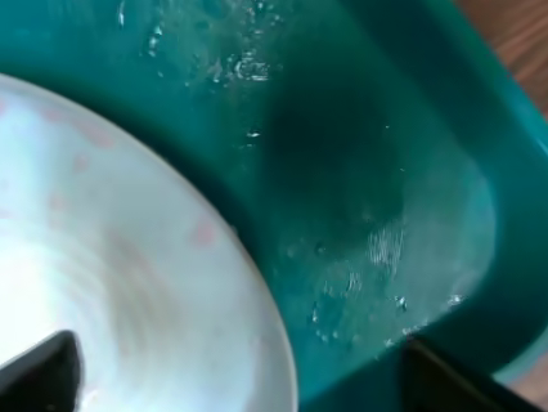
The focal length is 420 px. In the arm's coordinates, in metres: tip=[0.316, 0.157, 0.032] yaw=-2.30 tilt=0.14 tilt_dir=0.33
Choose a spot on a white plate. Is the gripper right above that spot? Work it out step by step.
White plate: at (19, 229)
Spot straight below the gripper: (252, 277)
Error right in the image ≈ -0.074 m
Error up in the image ≈ 0.012 m
Image right, in the arm's axes = (cos(yaw), sin(yaw)) = (cos(-2.30), sin(-2.30)) = (-0.666, -0.746)
Image up, in the arm's axes = (-sin(yaw), cos(yaw)) = (0.746, -0.666)
Move = error right × image right + error up × image up = -0.074 × (-0.666, -0.746) + 0.012 × (0.746, -0.666) = (0.058, 0.047) m
Target = tip + move = (0.316, 0.157) + (0.058, 0.047) = (0.374, 0.204) m
Length of the move = √(0.058² + 0.047²) = 0.075 m
Lined up (within 0.02 m)? 0.075 ≥ 0.02, so no
